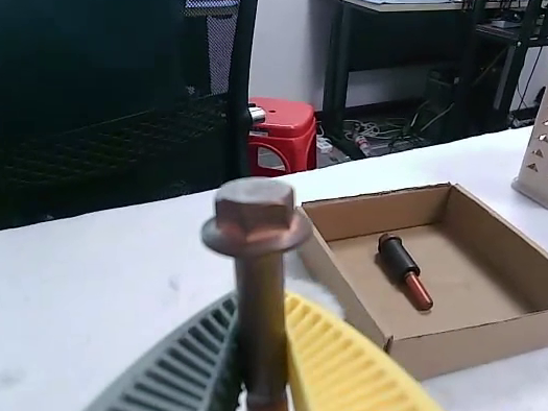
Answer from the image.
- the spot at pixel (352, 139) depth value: 231.0 centimeters
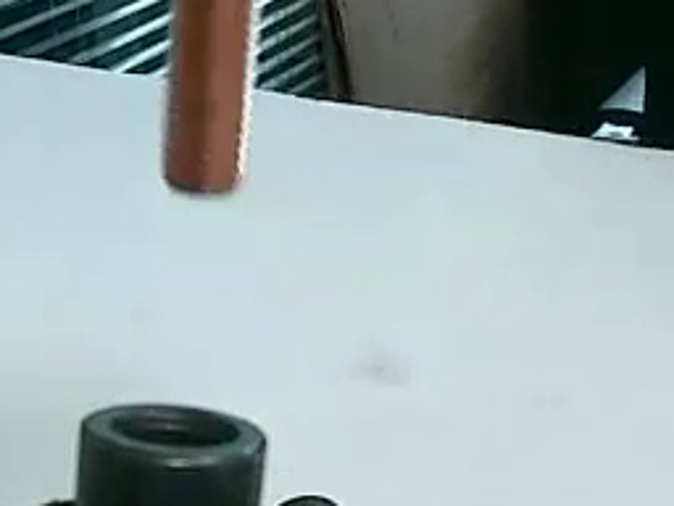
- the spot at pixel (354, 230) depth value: 40.2 centimeters
